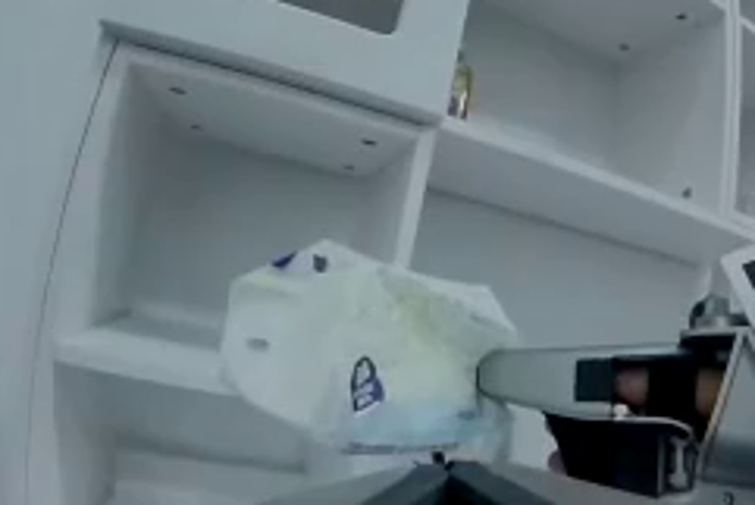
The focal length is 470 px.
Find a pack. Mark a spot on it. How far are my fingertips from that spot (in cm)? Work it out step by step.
Where the fingertips would meet: pixel (467, 437), depth: about 11.0 cm
Pack: pixel (346, 346), depth: about 20.3 cm
Ahead = object depth - fingertip depth = 20.3 - 11.0 = 9.3 cm
Right of the fingertips: about -4.7 cm
Down from the fingertips: about 0.3 cm
Total distance = sqrt(ahead^2 + right^2 + down^2) = sqrt(9.3^2 + (-4.7)^2 + 0.3^2) = 10.4 cm
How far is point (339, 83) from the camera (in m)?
0.376
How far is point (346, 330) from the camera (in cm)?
20.6
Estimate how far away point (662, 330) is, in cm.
81.5
